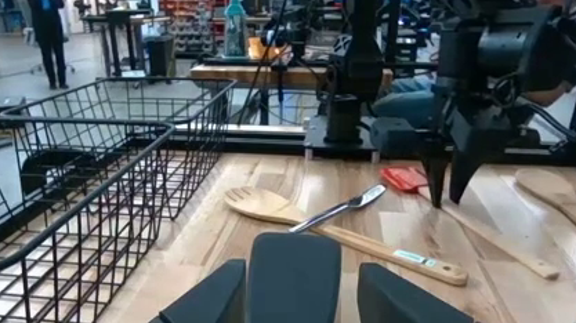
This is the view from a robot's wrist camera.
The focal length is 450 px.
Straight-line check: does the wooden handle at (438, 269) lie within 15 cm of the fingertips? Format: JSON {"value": false}
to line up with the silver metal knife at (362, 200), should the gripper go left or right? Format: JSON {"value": "right"}
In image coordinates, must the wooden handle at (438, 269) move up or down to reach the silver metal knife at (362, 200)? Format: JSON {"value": "up"}
